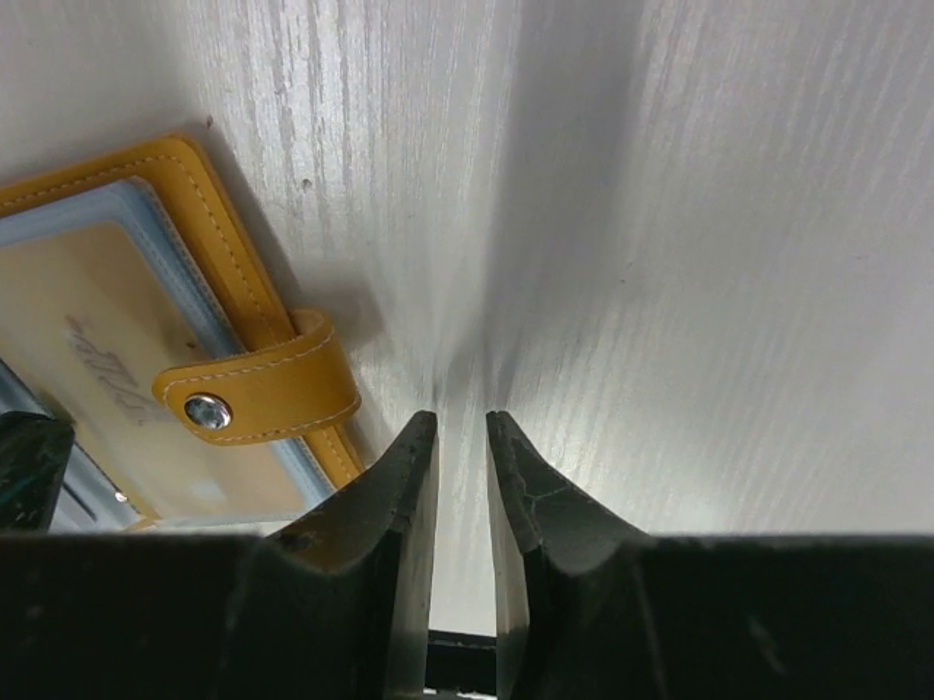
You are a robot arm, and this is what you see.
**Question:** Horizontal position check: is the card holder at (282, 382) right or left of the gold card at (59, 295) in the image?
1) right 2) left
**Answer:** 1

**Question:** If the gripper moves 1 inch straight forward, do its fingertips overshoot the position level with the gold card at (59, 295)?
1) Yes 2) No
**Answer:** 1

